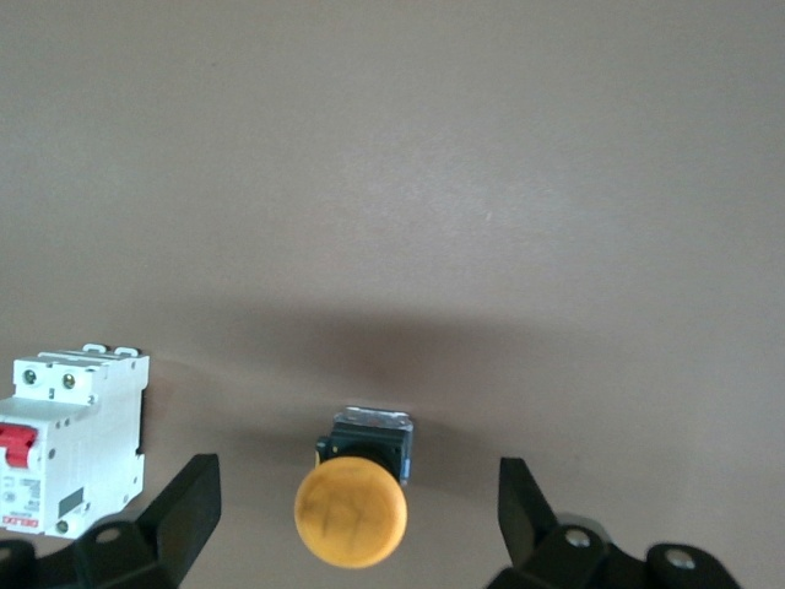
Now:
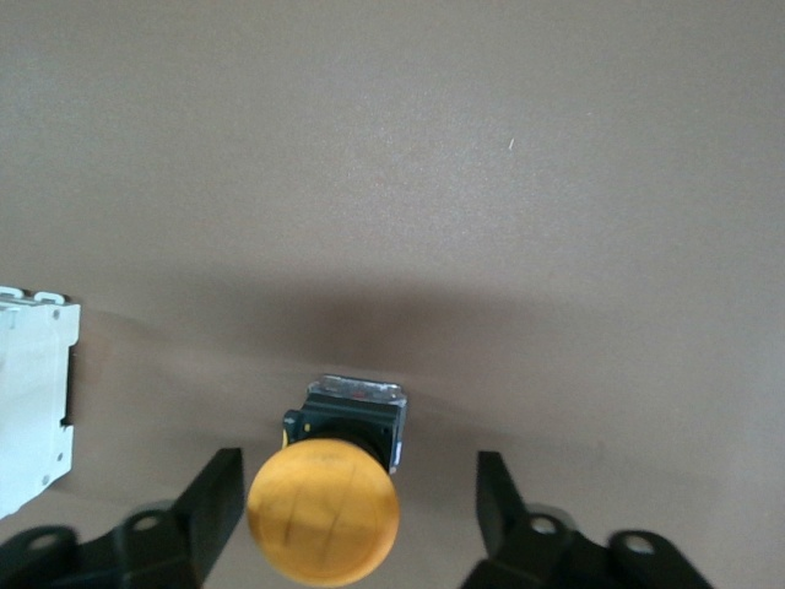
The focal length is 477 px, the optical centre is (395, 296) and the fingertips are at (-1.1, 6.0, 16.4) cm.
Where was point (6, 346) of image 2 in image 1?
[102, 393]
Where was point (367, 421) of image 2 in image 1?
[381, 443]
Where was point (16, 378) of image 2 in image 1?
[107, 418]
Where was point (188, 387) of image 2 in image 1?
[236, 418]
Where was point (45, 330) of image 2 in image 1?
[126, 378]
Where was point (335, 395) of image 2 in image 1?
[356, 423]
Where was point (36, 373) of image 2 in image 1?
[120, 413]
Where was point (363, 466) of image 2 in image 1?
[378, 477]
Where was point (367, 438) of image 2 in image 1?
[381, 456]
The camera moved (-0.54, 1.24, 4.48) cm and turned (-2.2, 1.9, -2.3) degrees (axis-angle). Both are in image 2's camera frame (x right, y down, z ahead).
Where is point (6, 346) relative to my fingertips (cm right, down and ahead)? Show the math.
Match in image 1: (102, 393)
Lens distortion: small
Without the rotation = (102, 393) rotated by (2.2, -1.9, 2.3) degrees = (78, 364)
Disparity in x = 78 - 6 = 72 px
Pixels from centre = 78 - 395 = -317 px
Depth = (focal length * move right - pixels from centre * move ahead) / disparity = (477 * (-0.54) - (-317) * 4.48) / 72 = (-257.58 - (-1420.16)) / 72 = 1162.58 / 72 = 16.1 cm
Right of the camera ~ -13.3 cm
Down from the camera ~ 1.7 cm
From the fingertips = (right, down, depth) - fingertips = (-13.3, 1.7, 16.1) - (-1.1, 6.0, 16.4) = (-12.2, -4.3, -0.3) cm
If I closed now, would that point be between the fingertips? no
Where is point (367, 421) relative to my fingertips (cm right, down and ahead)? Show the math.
Match in image 1: (381, 443)
Lens distortion: small
Without the rotation = (381, 443) rotated by (2.2, -1.9, 2.3) degrees = (360, 422)
Disparity in x = 360 - 367 = -7 px, too small to triangulate
Depth ~ 15.7 cm
Right of the camera = (x - centre x) * depth / focal length = (367 - 395) * 15.7 / 477 = -0.9 cm
Down from the camera = (y - centre y) * depth / focal length = (421 - 296) * 15.7 / 477 = 4.1 cm
From the fingertips = (right, down, depth) - fingertips = (-0.9, 4.1, 15.7) - (-1.1, 6.0, 16.4) = (0.2, -1.9, -0.7) cm
If I closed now, would that point be between the fingertips? no
